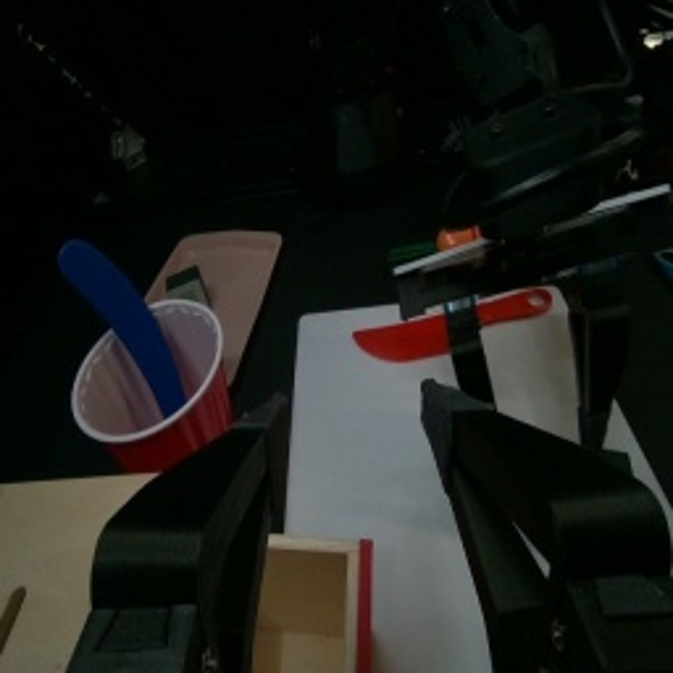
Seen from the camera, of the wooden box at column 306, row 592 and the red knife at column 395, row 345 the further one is the red knife.
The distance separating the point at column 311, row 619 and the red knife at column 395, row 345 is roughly 0.193 meters.
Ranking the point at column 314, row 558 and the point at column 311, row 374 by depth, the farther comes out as the point at column 311, row 374.
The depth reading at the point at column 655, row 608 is 0.068 meters.
